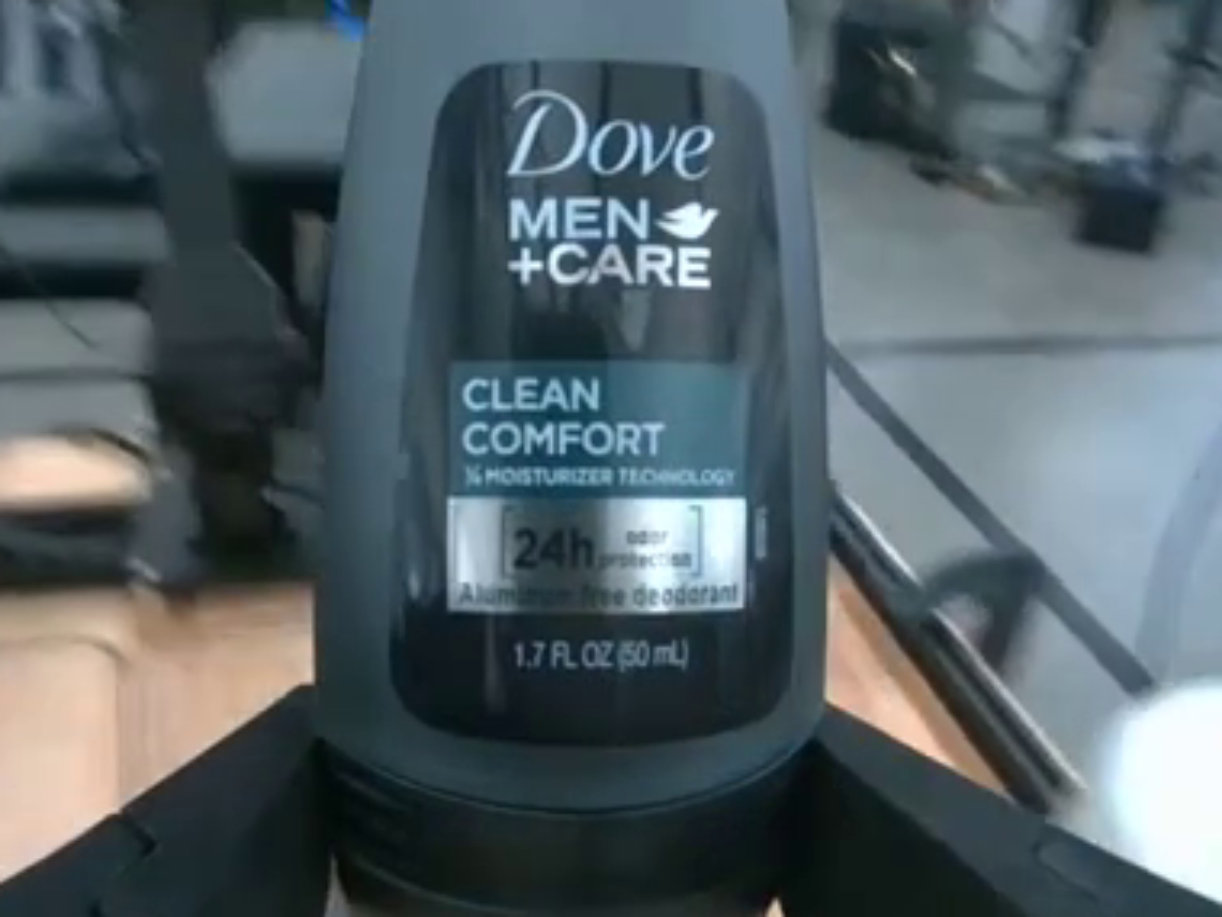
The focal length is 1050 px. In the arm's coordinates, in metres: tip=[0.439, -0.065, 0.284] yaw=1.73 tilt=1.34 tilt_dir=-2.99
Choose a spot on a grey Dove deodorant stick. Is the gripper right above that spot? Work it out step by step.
Grey Dove deodorant stick: at (570, 448)
Spot straight below the gripper: (571, 728)
Error right in the picture ≈ -0.003 m
Error up in the picture ≈ -0.008 m (measured in the arm's xy plane; from this camera angle, the point appears above the landing spot)
Picture right, in the arm's axes = (cos(yaw), sin(yaw)) = (cos(1.73), sin(1.73)) = (-0.159, 0.987)
Picture up, in the arm's axes = (-sin(yaw), cos(yaw)) = (-0.987, -0.159)
Move = error right · picture right + error up · picture up = -0.003 · (-0.159, 0.987) + (-0.008) · (-0.987, -0.159) = (0.008, -0.002) m
Goal = tip + move = (0.439, -0.065) + (0.008, -0.002) = (0.447, -0.067) m
Length of the move = √(0.008² + (-0.002)²) = 0.008 m
Lined up (within 0.02 m)? 0.008 < 0.02, so yes
